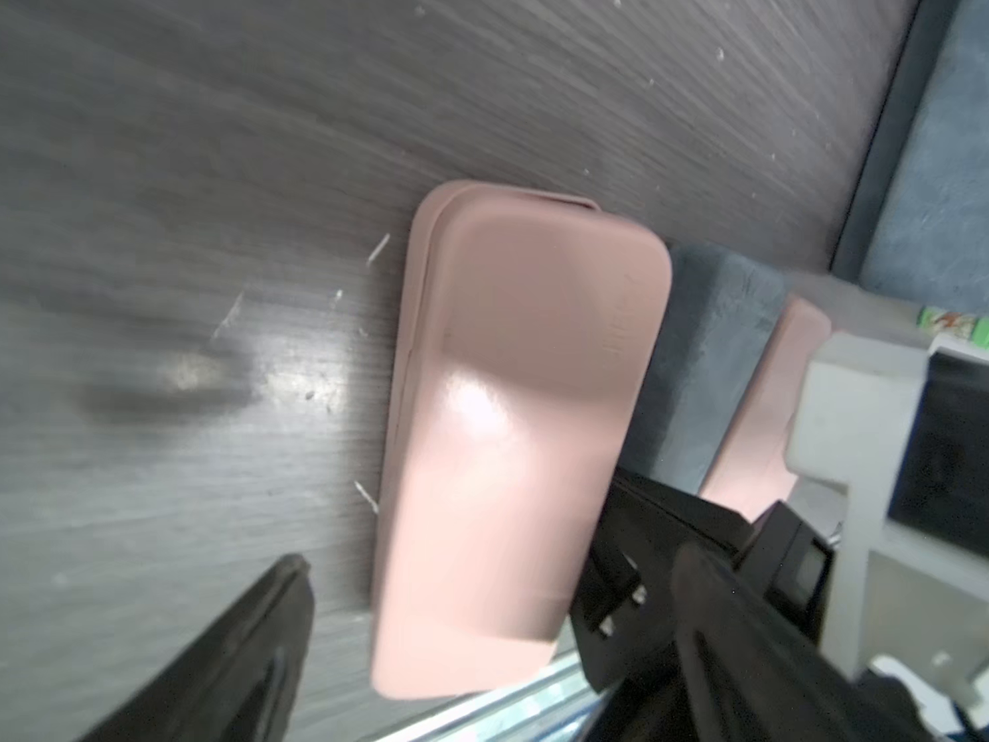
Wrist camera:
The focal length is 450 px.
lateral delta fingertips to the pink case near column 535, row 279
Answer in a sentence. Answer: My estimate is 1.2 centimetres right.
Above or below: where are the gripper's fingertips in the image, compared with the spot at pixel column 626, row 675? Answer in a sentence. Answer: In the image, the gripper's fingertips are above the spot at pixel column 626, row 675.
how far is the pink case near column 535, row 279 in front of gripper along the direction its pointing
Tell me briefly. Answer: 3.5 centimetres ahead.
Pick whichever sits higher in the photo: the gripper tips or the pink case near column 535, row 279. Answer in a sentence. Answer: In the photo, the pink case near column 535, row 279 appears higher than the gripper tips.
